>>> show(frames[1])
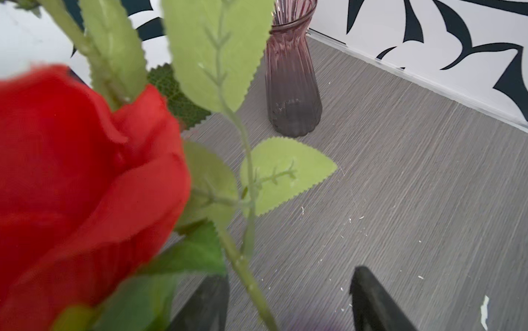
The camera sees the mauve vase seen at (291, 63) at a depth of 0.342 m.
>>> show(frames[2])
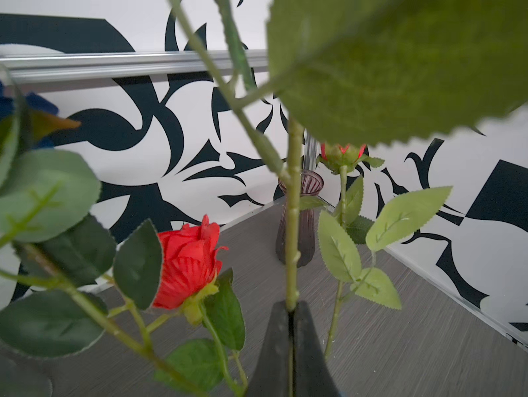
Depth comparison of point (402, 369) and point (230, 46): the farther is point (402, 369).
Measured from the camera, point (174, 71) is 0.435 m away.
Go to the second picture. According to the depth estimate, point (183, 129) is 0.521 m from the camera.
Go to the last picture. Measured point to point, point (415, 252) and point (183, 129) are 0.673 m apart.
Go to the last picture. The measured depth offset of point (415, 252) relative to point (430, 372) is 0.205 m.
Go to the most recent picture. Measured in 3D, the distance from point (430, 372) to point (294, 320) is 0.485 m.
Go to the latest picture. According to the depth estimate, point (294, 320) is 0.081 m from the camera.
